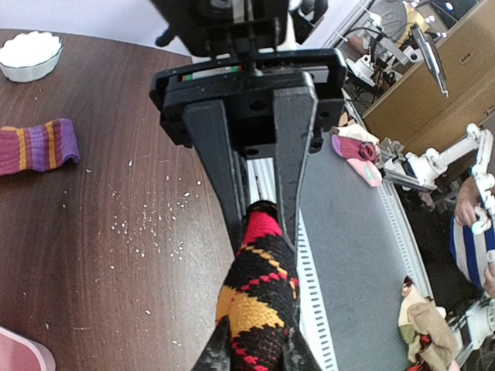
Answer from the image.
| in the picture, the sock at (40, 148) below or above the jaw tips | above |
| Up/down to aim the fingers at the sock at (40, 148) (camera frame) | up |
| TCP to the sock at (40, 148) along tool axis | 8.8 in |
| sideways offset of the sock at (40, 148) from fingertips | 12.4 in to the left |
